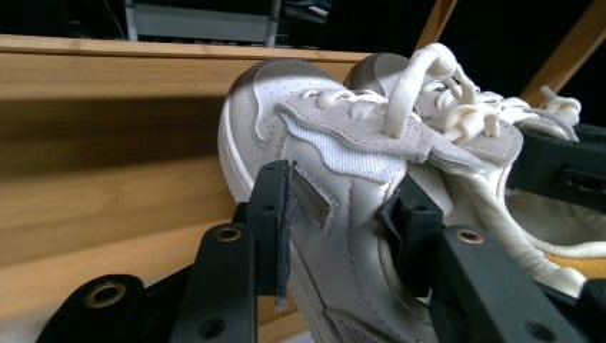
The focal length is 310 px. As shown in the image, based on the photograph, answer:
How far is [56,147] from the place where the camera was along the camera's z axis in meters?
0.168

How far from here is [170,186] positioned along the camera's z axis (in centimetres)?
16.8

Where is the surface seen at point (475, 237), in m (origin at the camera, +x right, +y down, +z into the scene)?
(0.041, 0.016, 0.072)

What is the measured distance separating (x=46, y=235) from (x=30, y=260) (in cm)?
1.3

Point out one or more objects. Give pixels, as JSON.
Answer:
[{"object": "laces", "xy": [429, 92]}]

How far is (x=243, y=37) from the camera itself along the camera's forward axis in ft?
6.176

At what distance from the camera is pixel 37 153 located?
0.162 metres

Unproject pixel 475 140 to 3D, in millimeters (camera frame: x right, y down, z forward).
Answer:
(58, -10, 103)

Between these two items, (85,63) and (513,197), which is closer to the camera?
(513,197)

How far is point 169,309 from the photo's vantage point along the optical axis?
0.063m

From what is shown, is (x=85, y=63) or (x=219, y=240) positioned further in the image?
(x=85, y=63)

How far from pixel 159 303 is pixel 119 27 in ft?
6.607

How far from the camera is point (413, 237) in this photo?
76 mm

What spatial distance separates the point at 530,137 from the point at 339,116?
64mm

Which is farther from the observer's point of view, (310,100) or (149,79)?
(149,79)

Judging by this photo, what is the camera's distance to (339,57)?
1.182 ft

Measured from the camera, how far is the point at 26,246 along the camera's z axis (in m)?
0.126

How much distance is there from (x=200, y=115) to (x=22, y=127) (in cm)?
9.9
